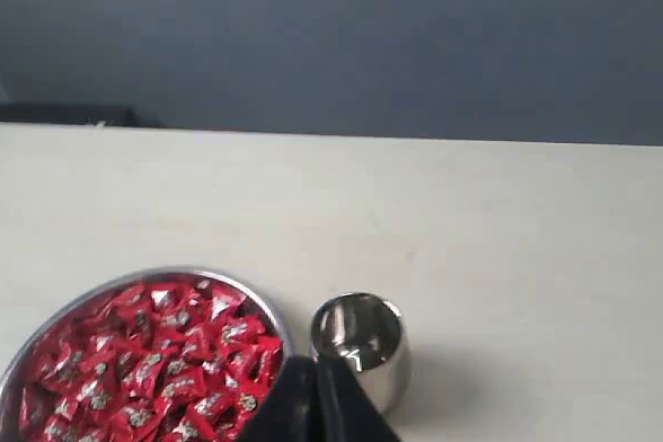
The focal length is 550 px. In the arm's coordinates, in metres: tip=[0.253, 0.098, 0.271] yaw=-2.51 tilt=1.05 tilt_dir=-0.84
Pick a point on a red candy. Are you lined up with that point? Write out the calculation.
Red candy: at (146, 383)
Where the gripper would land if lowered straight down: below the picture
Offset right in the picture ≈ -0.173 m
Offset up in the picture ≈ 0.139 m
Picture right, in the arm's axes = (cos(yaw), sin(yaw)) = (cos(-2.51), sin(-2.51)) = (-0.807, -0.590)
Picture up, in the arm's axes = (-sin(yaw), cos(yaw)) = (0.590, -0.807)
Move = offset right × picture right + offset up × picture up = -0.173 × (-0.807, -0.590) + 0.139 × (0.590, -0.807) = (0.222, -0.010) m
Goal = tip + move = (0.253, 0.098) + (0.222, -0.010) = (0.475, 0.088) m
Distance to move = √(0.222² + (-0.010)²) = 0.222 m
Lined up (within 0.02 m)? 0.222 ≥ 0.02, so no
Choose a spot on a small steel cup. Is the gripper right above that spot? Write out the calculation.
Small steel cup: at (356, 327)
Where the gripper would land if lowered straight down: below the picture
Offset right in the picture ≈ -0.007 m
Offset up in the picture ≈ 0.165 m
Picture right, in the arm's axes = (cos(yaw), sin(yaw)) = (cos(-2.51), sin(-2.51)) = (-0.807, -0.590)
Picture up, in the arm's axes = (-sin(yaw), cos(yaw)) = (0.590, -0.807)
Move = offset right × picture right + offset up × picture up = -0.007 × (-0.807, -0.590) + 0.165 × (0.590, -0.807) = (0.103, -0.129) m
Goal = tip + move = (0.253, 0.098) + (0.103, -0.129) = (0.356, -0.031) m
Distance to move = √(0.103² + (-0.129)²) = 0.165 m
Lined up (within 0.02 m)? 0.165 ≥ 0.02, so no
